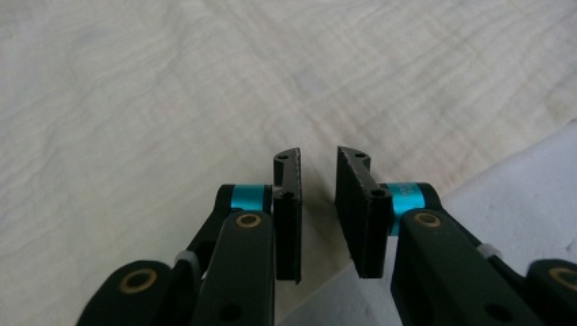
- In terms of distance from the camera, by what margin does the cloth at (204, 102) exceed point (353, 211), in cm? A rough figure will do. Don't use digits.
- five centimetres
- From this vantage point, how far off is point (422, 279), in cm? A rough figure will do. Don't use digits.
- six centimetres
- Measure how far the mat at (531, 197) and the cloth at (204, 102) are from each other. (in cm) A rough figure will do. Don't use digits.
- thirteen centimetres
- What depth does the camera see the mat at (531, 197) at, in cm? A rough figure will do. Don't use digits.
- ten centimetres
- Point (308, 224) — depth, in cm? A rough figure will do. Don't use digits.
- eleven centimetres
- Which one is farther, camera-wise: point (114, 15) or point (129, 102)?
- point (114, 15)
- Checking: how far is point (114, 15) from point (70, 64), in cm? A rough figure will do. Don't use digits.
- four centimetres
